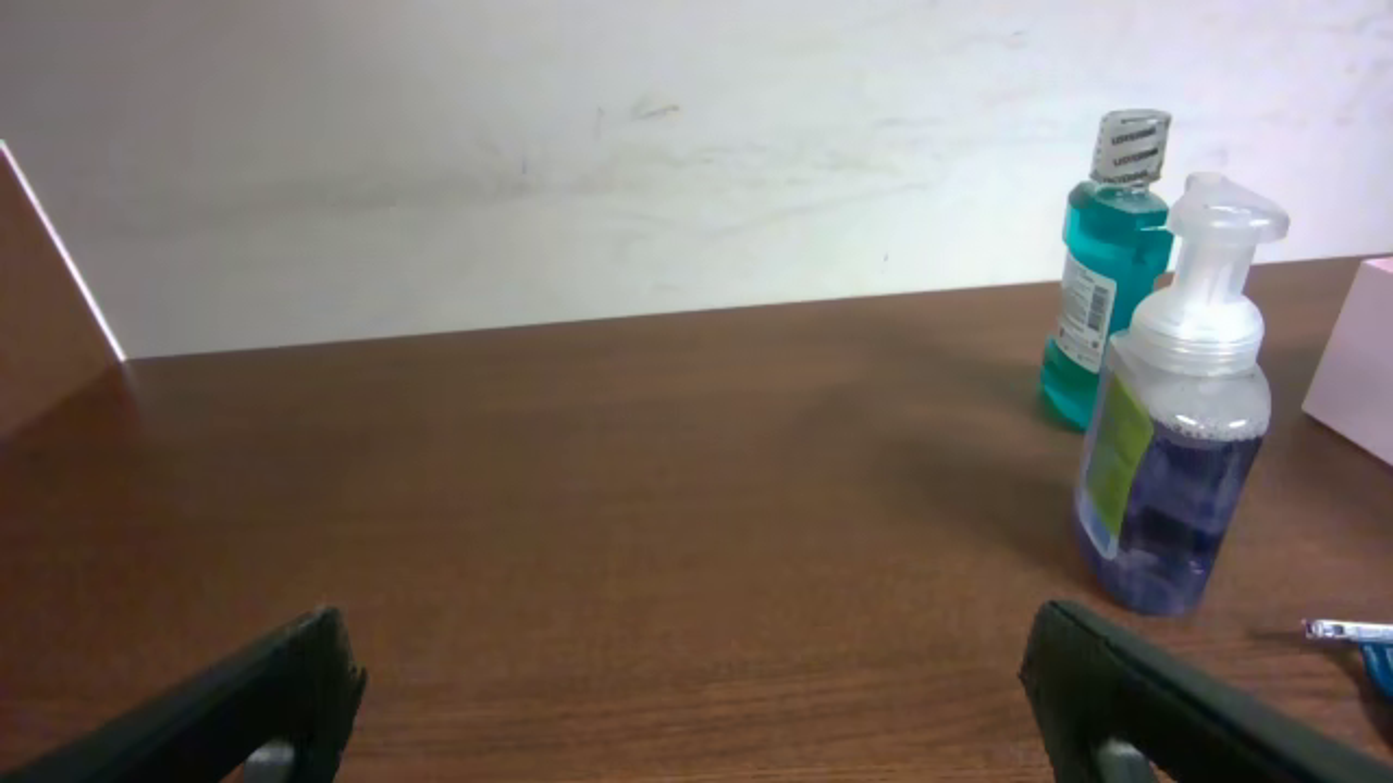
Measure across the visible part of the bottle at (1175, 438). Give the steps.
Actual size ~ 17.8 cm
Edge pixels: (1134, 611), (1236, 183)
Size in pixels = sqrt((1236 - 1134)**2 + (611 - 183)**2) = 440 px
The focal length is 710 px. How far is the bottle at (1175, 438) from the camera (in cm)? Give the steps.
Distance from the camera = focal length * actual size / size in pixels = 710 * 17.8 / 440 = 28.7 cm
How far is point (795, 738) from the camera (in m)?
0.268
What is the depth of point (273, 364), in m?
0.615
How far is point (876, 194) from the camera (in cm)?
58.1
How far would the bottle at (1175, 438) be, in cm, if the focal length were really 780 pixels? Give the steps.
Distance from the camera = focal length * actual size / size in pixels = 780 * 17.8 / 440 = 31.6 cm
